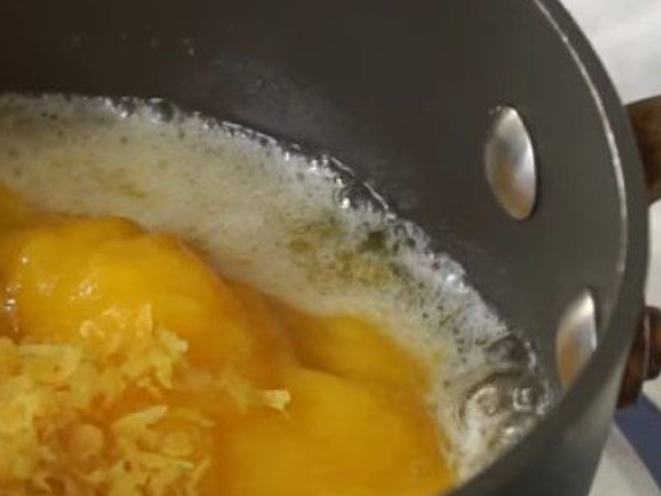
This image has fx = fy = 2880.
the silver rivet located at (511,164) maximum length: 1.5cm
